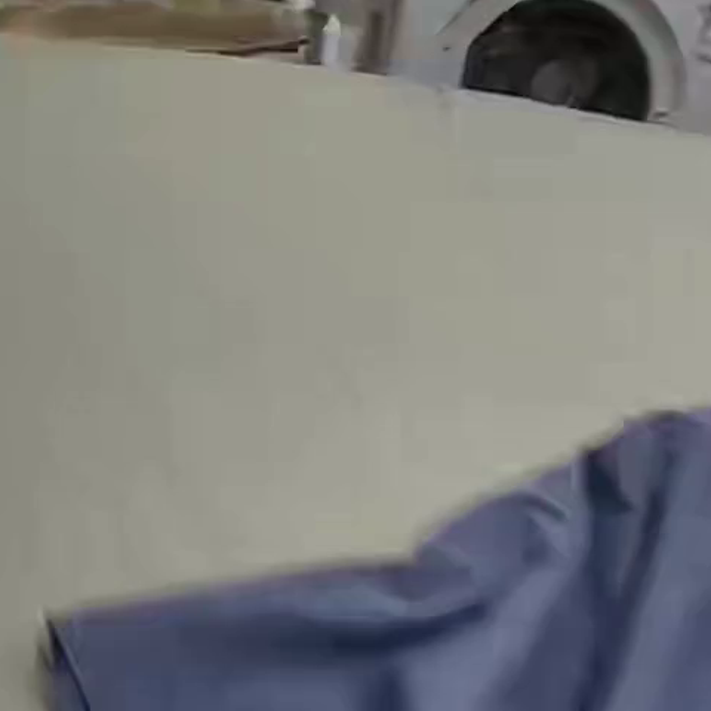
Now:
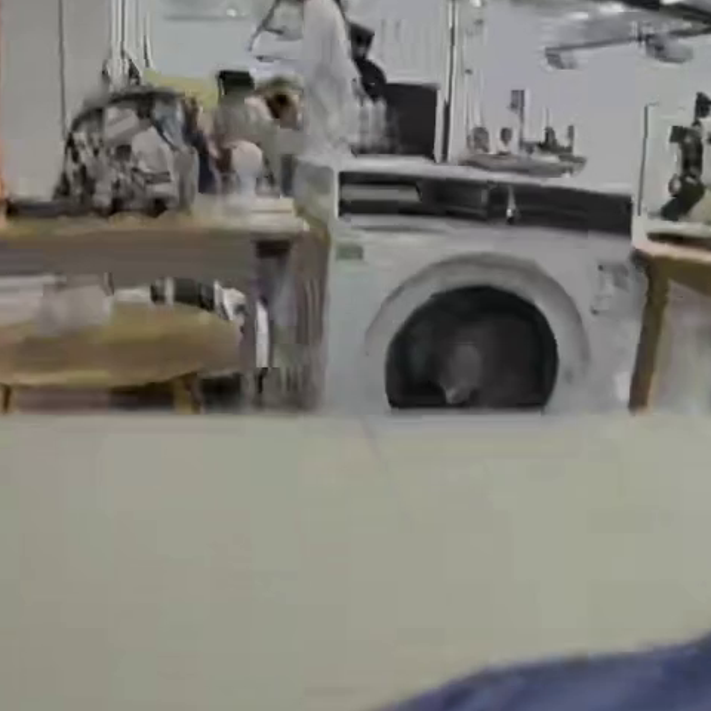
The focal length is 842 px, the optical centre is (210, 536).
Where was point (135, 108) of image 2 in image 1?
out of view
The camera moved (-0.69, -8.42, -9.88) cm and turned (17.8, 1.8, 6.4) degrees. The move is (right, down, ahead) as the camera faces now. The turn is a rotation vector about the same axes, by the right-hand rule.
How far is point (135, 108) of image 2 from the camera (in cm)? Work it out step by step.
Same point in image 1: out of view, so can't triangulate
Depth ~ 149.8 cm
